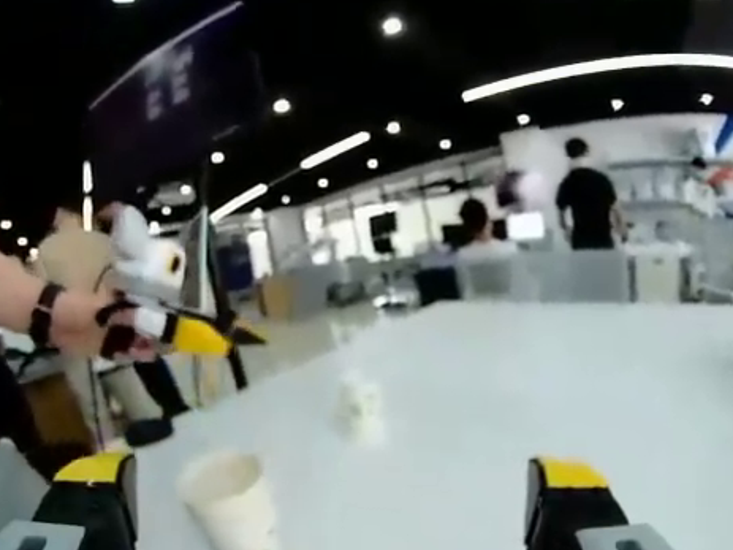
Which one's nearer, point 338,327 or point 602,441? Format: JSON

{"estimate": "point 602,441"}

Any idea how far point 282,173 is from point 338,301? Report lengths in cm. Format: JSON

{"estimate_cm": 236.4}

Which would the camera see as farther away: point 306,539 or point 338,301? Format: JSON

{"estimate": "point 338,301"}

